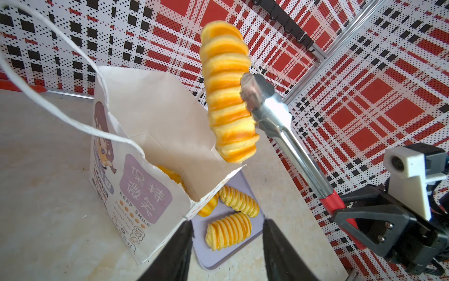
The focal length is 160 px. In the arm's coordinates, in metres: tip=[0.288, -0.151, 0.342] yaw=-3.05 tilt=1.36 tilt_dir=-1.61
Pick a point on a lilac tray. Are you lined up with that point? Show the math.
Lilac tray: at (211, 259)
Spot straight below the gripper: below the image
Gap right in the image ≈ 0.148 m
Gap up in the image ≈ 0.076 m
Image right, in the arm's axes = (cos(yaw), sin(yaw)) = (cos(-3.05), sin(-3.05)) = (-0.996, -0.091)
Image up, in the arm's axes = (-sin(yaw), cos(yaw)) = (0.091, -0.996)
Move = gap right × image right + gap up × image up = 0.148 × (-0.996, -0.091) + 0.076 × (0.091, -0.996) = (-0.140, -0.089) m
Goal = tip + move = (0.288, -0.151) + (-0.140, -0.089) = (0.148, -0.240) m
Length of the move = √((-0.140)² + (-0.089)²) = 0.166 m
Lined up (within 0.02 m)? 0.166 ≥ 0.02, so no
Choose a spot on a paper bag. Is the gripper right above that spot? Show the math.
Paper bag: at (148, 109)
Spot straight below the gripper: below the image
Gap right in the image ≈ -0.102 m
Gap up in the image ≈ 0.243 m
Image right, in the arm's axes = (cos(yaw), sin(yaw)) = (cos(-3.05), sin(-3.05)) = (-0.996, -0.091)
Image up, in the arm's axes = (-sin(yaw), cos(yaw)) = (0.091, -0.996)
Move = gap right × image right + gap up × image up = -0.102 × (-0.996, -0.091) + 0.243 × (0.091, -0.996) = (0.124, -0.233) m
Goal = tip + move = (0.288, -0.151) + (0.124, -0.233) = (0.412, -0.384) m
Length of the move = √(0.124² + (-0.233)²) = 0.264 m
Lined up (within 0.02 m)? 0.264 ≥ 0.02, so no
